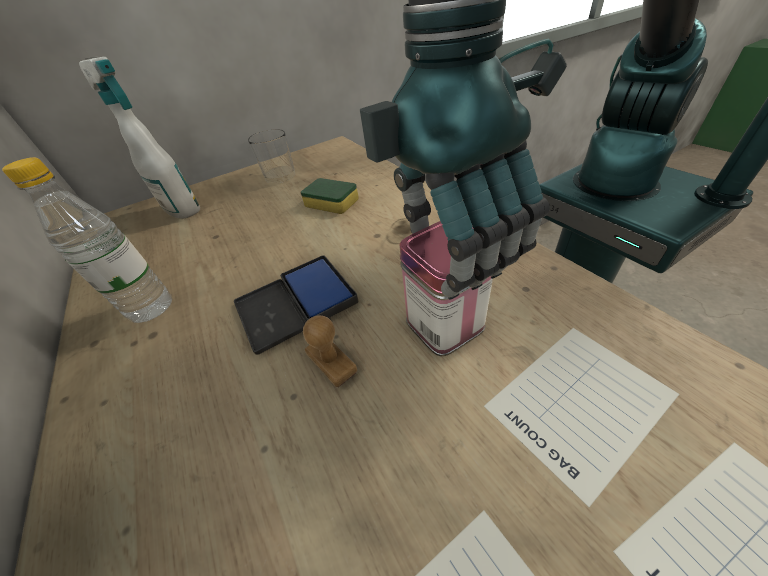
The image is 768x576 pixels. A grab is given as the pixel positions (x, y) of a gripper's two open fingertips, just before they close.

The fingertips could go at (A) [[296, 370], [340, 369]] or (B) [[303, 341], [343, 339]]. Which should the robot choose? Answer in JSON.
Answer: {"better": "B", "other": "misses"}

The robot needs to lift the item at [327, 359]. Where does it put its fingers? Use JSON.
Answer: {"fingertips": [[301, 356], [342, 326]]}

